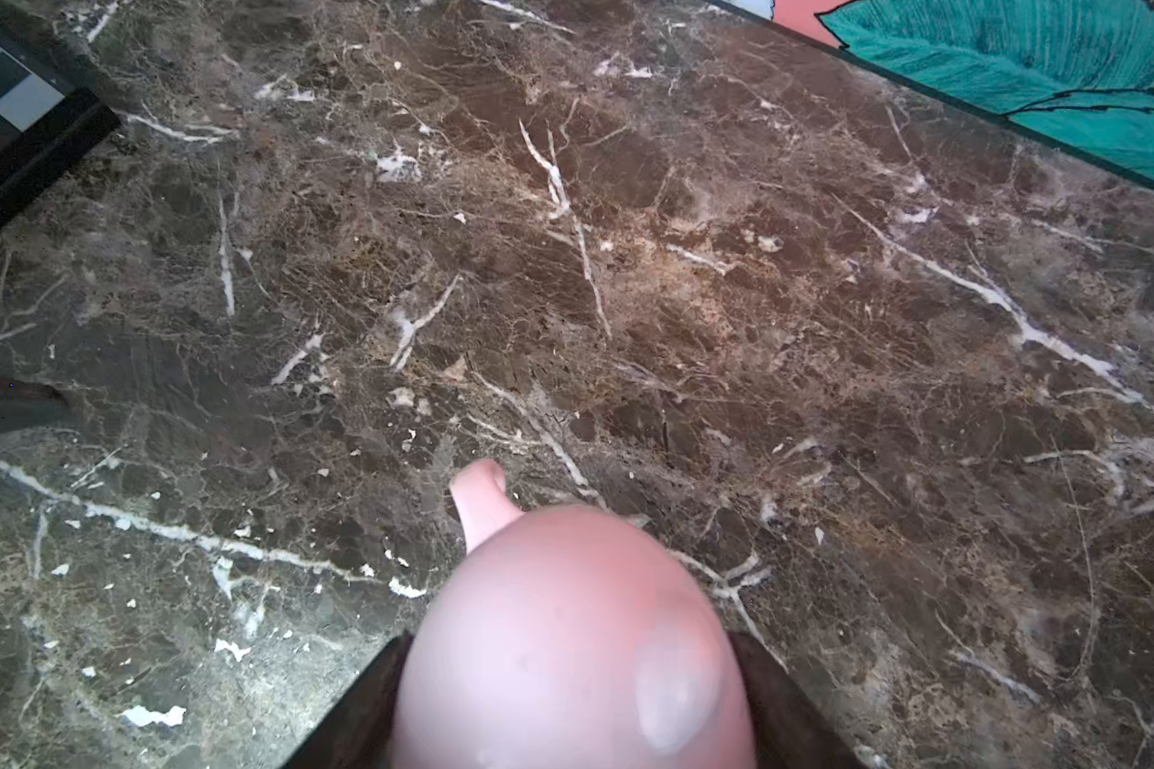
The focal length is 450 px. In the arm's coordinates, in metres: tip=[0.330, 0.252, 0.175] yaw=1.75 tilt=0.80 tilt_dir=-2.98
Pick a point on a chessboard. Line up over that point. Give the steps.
Chessboard: at (32, 114)
Where the gripper would land: (566, 658)
Error right in the image ≈ -0.339 m
Error up in the image ≈ 0.269 m
Image right, in the arm's axes = (cos(yaw), sin(yaw)) = (cos(1.75), sin(1.75)) = (-0.178, 0.984)
Image up, in the arm's axes = (-sin(yaw), cos(yaw)) = (-0.984, -0.178)
Move = error right · image right + error up · image up = -0.339 · (-0.178, 0.984) + 0.269 · (-0.984, -0.178) = (-0.204, -0.381) m
Goal = tip + move = (0.330, 0.252) + (-0.204, -0.381) = (0.126, -0.129) m
Length of the move = √((-0.204)² + (-0.381)²) = 0.432 m
Lined up before moving (within 0.02 m)? 0.432 ≥ 0.02, so no
